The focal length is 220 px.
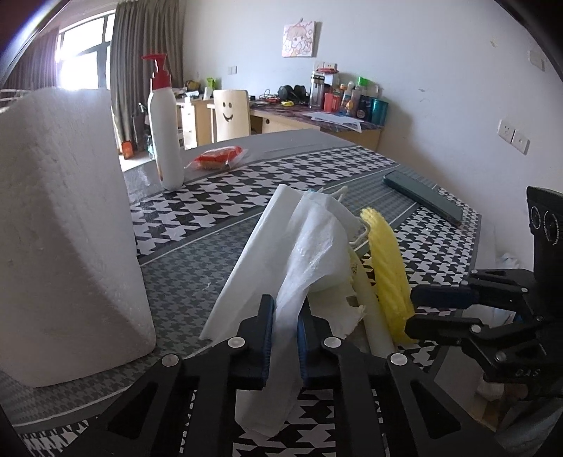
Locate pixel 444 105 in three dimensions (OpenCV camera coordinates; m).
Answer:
(0.789, -0.682, 0.667)

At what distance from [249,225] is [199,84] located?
3.043m

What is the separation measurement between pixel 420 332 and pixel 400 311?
2.4 cm

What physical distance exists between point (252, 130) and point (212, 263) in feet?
3.430

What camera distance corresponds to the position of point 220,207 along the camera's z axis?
0.250 meters

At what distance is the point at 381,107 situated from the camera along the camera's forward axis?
0.889 meters

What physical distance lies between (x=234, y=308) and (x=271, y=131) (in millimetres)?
940

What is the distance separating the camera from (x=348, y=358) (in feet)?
0.225

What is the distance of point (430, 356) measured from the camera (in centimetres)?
12.8

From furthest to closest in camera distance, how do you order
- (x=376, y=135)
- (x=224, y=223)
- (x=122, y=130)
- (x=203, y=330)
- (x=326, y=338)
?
(x=122, y=130) → (x=376, y=135) → (x=224, y=223) → (x=203, y=330) → (x=326, y=338)

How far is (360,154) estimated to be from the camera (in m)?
0.463

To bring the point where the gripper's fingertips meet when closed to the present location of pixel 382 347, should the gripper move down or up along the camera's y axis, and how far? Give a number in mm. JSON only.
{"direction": "down", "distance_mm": 37}

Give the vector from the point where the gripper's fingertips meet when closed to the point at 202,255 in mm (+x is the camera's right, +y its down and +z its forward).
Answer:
(-74, -25, 61)

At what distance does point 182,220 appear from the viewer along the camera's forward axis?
0.227 metres

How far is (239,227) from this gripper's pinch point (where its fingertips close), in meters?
0.117

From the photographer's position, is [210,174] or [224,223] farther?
[210,174]

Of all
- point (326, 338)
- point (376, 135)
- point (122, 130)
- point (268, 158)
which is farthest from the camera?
point (122, 130)

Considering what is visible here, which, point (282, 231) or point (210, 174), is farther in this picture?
point (210, 174)

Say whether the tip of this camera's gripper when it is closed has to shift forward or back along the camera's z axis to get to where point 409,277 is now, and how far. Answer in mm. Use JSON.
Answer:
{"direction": "forward", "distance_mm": 60}

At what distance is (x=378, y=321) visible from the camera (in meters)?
0.136

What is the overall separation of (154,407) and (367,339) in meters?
0.139

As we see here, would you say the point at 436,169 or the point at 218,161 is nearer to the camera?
the point at 218,161

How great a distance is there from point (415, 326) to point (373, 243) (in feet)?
0.218

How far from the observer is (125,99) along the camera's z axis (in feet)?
6.569

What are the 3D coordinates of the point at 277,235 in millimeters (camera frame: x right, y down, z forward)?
(-3, -5, 118)

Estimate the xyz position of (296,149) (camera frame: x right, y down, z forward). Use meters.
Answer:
(0.030, -0.205, 0.432)

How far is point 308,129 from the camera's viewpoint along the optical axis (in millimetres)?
594
